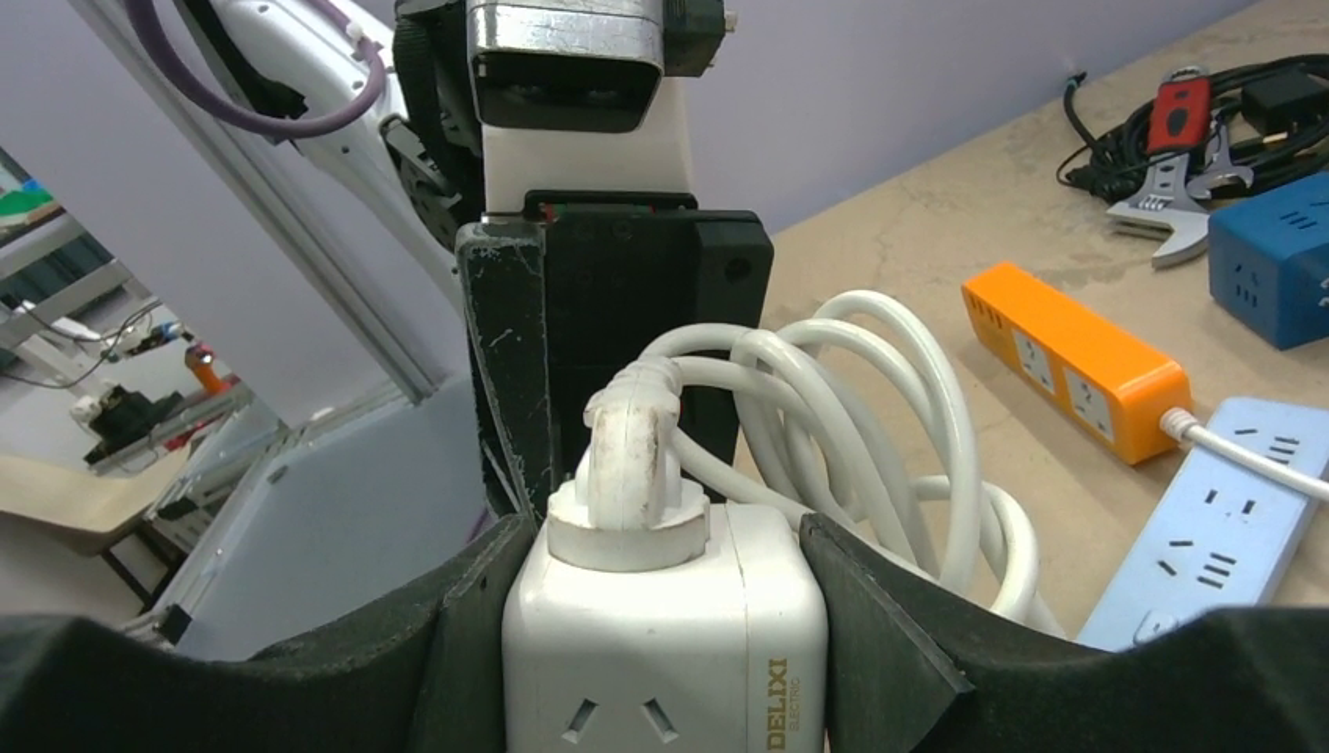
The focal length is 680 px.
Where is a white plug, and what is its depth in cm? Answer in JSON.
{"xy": [666, 612], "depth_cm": 11.3}
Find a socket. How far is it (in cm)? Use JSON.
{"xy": [1220, 537], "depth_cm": 27.0}
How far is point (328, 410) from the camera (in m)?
0.879
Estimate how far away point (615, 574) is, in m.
0.120
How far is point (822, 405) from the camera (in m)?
0.185
